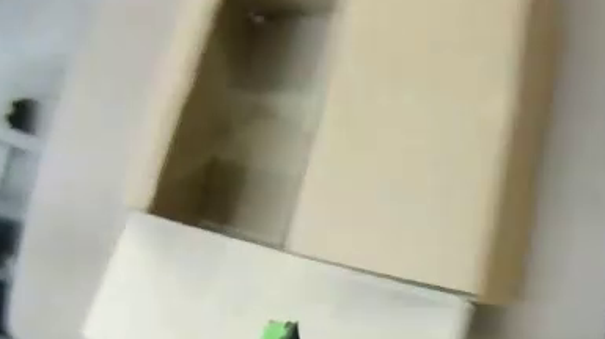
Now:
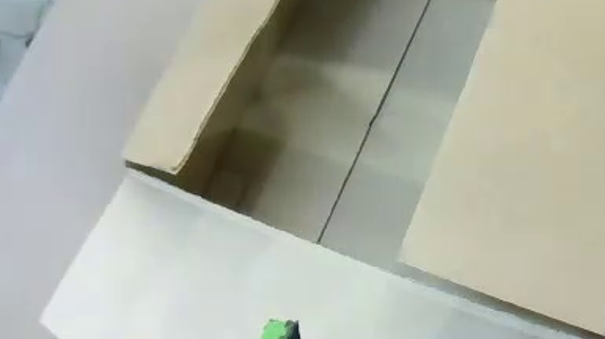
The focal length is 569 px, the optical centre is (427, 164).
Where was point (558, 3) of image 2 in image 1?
[382, 29]
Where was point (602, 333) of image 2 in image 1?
[437, 285]
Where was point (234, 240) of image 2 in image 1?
[201, 253]
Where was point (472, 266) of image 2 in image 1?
[333, 247]
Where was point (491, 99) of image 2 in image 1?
[334, 120]
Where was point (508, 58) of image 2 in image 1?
[345, 85]
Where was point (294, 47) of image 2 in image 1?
[246, 86]
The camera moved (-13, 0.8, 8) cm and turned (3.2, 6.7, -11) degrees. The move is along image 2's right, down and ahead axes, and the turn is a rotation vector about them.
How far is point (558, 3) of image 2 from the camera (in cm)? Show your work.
Same point in image 1: (382, 29)
Lens distortion: too large to triangulate
Estimated depth ≈ 29.5 cm
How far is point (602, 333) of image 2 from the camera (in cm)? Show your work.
Same point in image 1: (437, 285)
Lens distortion: too large to triangulate
Estimated depth ≈ 24.9 cm
